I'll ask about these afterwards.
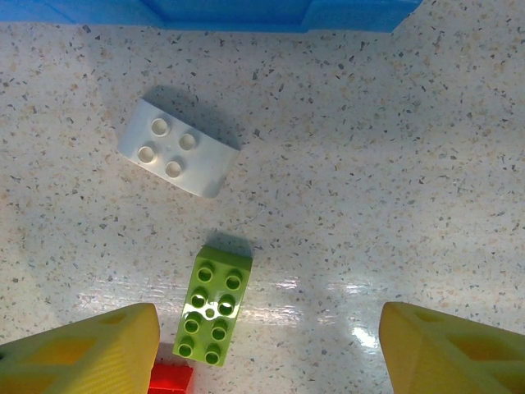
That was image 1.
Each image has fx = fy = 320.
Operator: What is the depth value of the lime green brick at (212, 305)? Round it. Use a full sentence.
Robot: Looking through the camera, the lime green brick at (212, 305) is about 18 cm away.
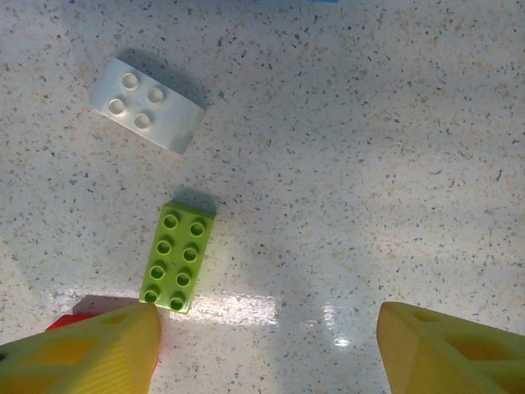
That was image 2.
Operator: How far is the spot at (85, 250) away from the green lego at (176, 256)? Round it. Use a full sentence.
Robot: The spot at (85, 250) and the green lego at (176, 256) are 7 cm apart.
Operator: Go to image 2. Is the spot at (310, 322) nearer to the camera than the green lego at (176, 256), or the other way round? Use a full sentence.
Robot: Of the two, the green lego at (176, 256) and the spot at (310, 322), the one nearest the camera is the green lego at (176, 256).
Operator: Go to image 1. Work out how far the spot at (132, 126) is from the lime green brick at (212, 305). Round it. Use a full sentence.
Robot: The real-world distance between the spot at (132, 126) and the lime green brick at (212, 305) is approximately 11 cm.
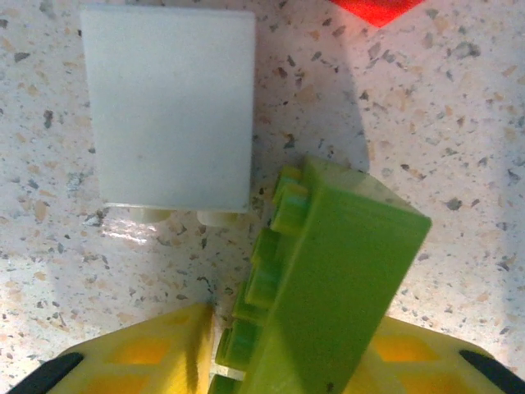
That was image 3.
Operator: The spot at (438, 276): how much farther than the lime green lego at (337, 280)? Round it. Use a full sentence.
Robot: With the lime green lego at (337, 280) set to zero depth, the spot at (438, 276) sits at 4 cm.
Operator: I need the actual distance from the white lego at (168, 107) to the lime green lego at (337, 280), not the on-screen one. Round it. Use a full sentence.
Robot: The real-world distance between the white lego at (168, 107) and the lime green lego at (337, 280) is approximately 4 cm.
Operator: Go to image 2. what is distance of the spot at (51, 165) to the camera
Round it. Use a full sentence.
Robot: The image puts the spot at (51, 165) at a depth of 20 cm.
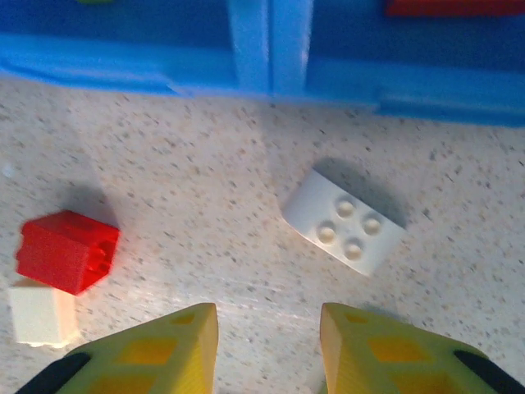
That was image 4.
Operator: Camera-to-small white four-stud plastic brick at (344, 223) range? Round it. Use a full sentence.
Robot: The distance between the camera and the small white four-stud plastic brick at (344, 223) comes out to 16 cm.
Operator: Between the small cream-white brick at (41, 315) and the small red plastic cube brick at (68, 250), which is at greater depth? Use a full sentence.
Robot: As for the small cream-white brick at (41, 315) and the small red plastic cube brick at (68, 250), the farther away is the small cream-white brick.
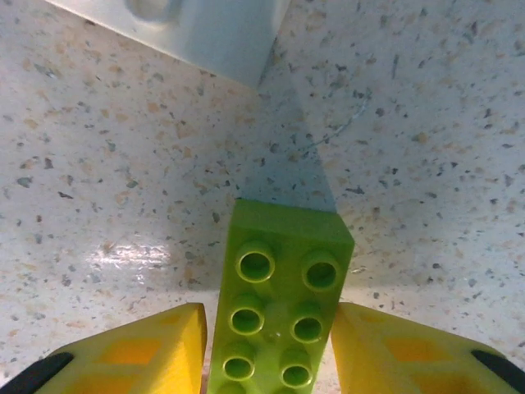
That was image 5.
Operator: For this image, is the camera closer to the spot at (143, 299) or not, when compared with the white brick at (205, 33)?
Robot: no
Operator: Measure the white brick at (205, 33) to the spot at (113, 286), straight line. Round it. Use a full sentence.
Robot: The estimated distance from the spot at (113, 286) to the white brick at (205, 33) is 8 cm.
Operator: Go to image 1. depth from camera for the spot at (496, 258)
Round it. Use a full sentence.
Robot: The camera is separated from the spot at (496, 258) by 19 cm.
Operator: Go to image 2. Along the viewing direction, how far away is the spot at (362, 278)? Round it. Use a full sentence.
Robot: The distance between the lens and the spot at (362, 278) is 22 cm.
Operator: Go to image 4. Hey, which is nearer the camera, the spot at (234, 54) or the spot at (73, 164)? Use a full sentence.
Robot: The nearer to the camera, of the spot at (234, 54) and the spot at (73, 164), is the spot at (234, 54).
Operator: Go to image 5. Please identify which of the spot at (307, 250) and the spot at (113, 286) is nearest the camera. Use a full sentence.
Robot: Of the spot at (307, 250) and the spot at (113, 286), the one in front from the camera's view is the spot at (307, 250).
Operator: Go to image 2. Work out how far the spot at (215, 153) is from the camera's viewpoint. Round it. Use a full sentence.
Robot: By my estimate, the spot at (215, 153) is 21 cm from the camera.
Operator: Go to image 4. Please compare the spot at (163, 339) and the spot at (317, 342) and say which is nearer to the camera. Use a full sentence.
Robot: Of the two, the spot at (163, 339) and the spot at (317, 342), the one nearest the camera is the spot at (163, 339).
